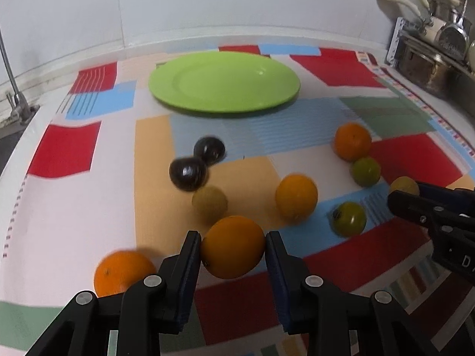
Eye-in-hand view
Q: Which of the orange at pixel (234, 243) or the pale tan round fruit at pixel (209, 202) could the wrist camera touch with a shorter straight move?
A: The orange.
Q: Towing the orange at pixel (234, 243) and the pale tan round fruit at pixel (209, 202) away from the lens together, is the orange at pixel (234, 243) the trailing one?
A: Yes.
